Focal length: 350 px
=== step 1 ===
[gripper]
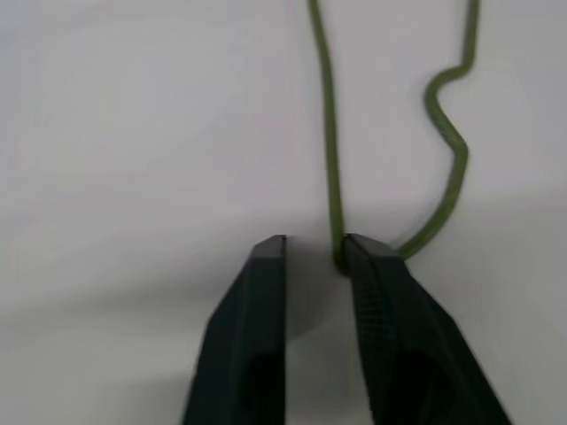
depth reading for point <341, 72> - 11.3 cm
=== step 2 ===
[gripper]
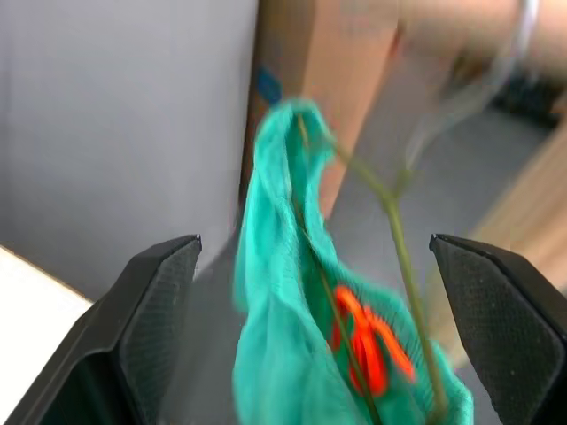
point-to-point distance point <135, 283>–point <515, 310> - 7.8 cm
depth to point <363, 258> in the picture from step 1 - 8.1 cm
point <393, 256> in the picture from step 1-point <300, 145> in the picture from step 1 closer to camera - point <393, 256> in the picture from step 1
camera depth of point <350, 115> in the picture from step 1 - 11.0 cm
